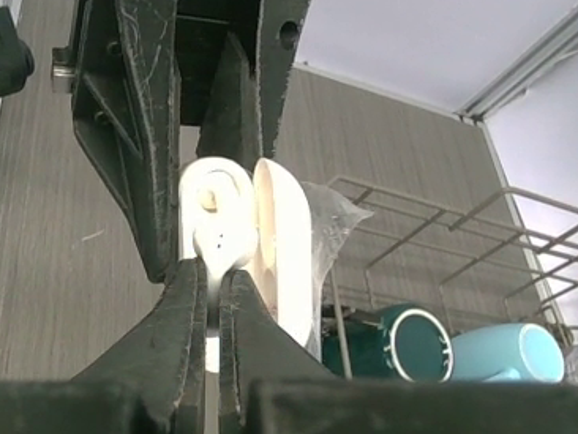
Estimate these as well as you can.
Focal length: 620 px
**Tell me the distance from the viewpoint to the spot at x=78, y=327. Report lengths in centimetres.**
Approx. 50.8 cm.

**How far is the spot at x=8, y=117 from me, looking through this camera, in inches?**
Approx. 22.6 in.

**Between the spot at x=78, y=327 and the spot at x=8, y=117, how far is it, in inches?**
Approx. 8.8 in.

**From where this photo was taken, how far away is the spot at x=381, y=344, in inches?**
Approx. 20.4 in.

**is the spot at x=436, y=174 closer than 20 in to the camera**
No.

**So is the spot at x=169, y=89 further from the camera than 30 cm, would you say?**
No.

